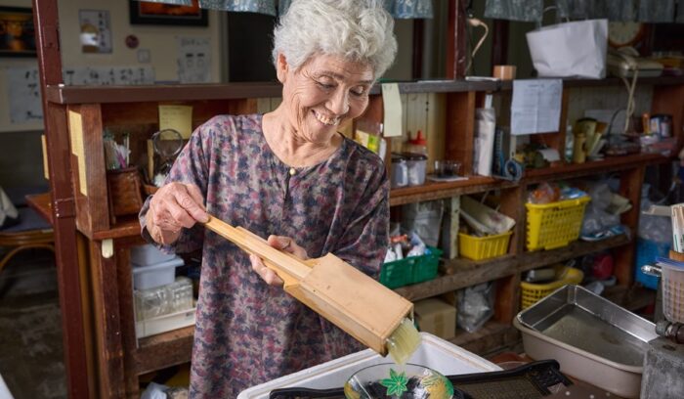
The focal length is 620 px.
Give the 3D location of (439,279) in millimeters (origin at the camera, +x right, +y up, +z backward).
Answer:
(478, -391, -3033)

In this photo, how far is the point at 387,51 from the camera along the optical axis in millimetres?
1461

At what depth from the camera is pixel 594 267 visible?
3934 mm

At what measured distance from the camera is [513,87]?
10.3ft

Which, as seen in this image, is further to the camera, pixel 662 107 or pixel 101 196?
pixel 662 107

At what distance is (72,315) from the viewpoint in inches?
90.0

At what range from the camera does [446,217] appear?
127 inches

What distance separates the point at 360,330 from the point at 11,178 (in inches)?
196

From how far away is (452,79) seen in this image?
3.00 meters

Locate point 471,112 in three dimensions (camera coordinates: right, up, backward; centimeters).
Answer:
(64, 43, -305)

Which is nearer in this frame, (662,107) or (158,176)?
(158,176)

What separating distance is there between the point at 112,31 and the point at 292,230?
4145 mm

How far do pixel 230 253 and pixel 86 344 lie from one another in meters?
1.14

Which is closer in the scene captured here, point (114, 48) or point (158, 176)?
point (158, 176)

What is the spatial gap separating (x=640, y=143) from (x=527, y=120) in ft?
4.01

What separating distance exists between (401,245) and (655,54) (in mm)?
2751

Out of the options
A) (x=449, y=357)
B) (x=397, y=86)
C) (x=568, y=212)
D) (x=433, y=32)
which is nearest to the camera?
(x=449, y=357)

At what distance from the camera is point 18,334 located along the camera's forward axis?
3.96 metres

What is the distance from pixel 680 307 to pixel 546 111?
6.80ft

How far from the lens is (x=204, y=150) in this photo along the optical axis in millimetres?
1507

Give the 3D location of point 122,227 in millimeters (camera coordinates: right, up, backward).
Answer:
(-776, -98, -2182)

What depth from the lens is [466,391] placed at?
1216 millimetres

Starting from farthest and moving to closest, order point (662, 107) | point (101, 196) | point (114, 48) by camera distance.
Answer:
point (114, 48)
point (662, 107)
point (101, 196)
